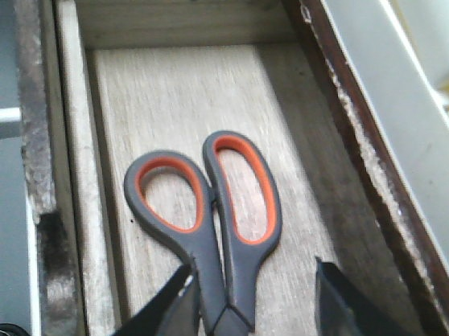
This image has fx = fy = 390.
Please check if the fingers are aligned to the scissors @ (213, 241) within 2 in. yep
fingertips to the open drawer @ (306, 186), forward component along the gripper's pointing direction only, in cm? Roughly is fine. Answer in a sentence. The open drawer @ (306, 186) lies ahead of the gripper tips, along the gripper axis, by 12 cm.
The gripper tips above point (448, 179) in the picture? Nope.
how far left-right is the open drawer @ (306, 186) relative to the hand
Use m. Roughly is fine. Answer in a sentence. The off-center distance of the open drawer @ (306, 186) from the gripper centerline is 0.03 m right.
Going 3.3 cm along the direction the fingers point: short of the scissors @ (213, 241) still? yep
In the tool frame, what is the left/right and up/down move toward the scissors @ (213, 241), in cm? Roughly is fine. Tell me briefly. The gripper should go 2 cm left and 2 cm down.
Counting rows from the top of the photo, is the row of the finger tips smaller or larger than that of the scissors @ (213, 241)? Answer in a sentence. The row number is larger for the finger tips.
